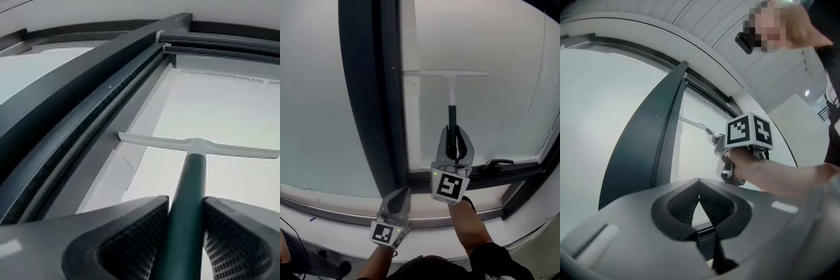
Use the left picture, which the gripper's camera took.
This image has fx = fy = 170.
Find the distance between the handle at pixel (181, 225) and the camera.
About 10.0 cm.
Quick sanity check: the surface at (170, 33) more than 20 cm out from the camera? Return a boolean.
True
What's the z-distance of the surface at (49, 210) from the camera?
About 16.7 cm.
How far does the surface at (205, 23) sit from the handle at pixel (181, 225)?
About 117.0 cm.
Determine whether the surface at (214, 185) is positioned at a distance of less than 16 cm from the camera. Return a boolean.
False
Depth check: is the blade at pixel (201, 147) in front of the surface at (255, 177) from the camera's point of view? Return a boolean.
True
